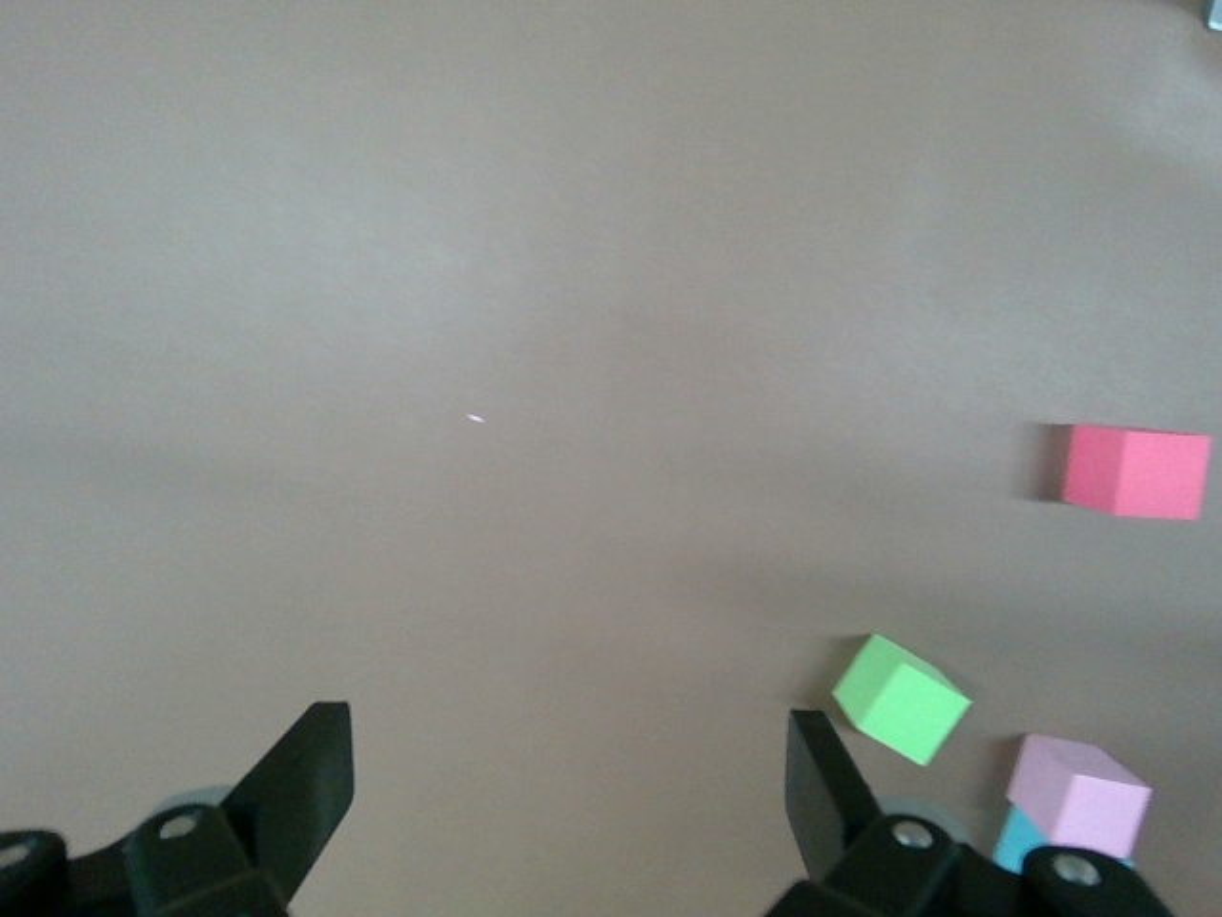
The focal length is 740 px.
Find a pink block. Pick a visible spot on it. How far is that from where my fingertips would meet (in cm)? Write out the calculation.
Where the fingertips would meet: at (570, 746), depth ≈ 16.4 cm
Pink block: at (1127, 472), depth ≈ 51.2 cm
Ahead = object depth − fingertip depth = 51.2 − 16.4 = 34.8 cm
Right of the fingertips ≈ 36.7 cm
Down from the fingertips ≈ -5.8 cm
Total distance = √(ahead² + right² + down²) = √(34.8² + 36.7² + (-5.8)²) = 50.9 cm
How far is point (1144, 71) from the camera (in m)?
0.533
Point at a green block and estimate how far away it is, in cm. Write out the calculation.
Position in the image: (892, 696)
Edge pixels: (874, 738), (925, 661)
Span in pixels = √((925 − 874)² + (738 − 661)²) = 92 px
Actual span ≈ 6.8 cm
Depth = focal length × actual span / span in pixels = 740 × 6.8 / 92 = 54.7 cm
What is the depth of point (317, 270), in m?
0.549
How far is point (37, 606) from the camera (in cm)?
58.2
